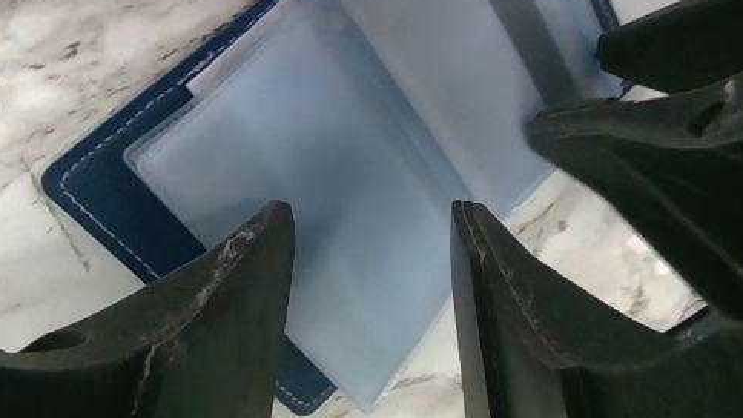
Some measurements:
Q1. From the tips of the fingers, how far is it to the card holder located at [349, 108]?
A1. 1.4 inches

